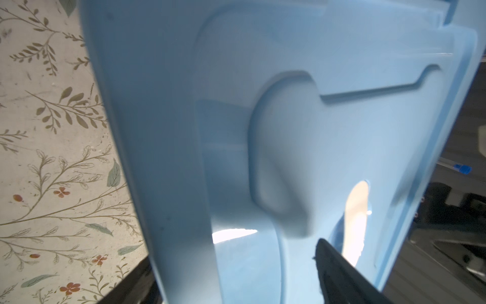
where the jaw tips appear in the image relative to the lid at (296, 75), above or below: below
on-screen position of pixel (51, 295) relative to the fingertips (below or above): below
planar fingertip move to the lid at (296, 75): right 2.3 cm and up 8.3 cm
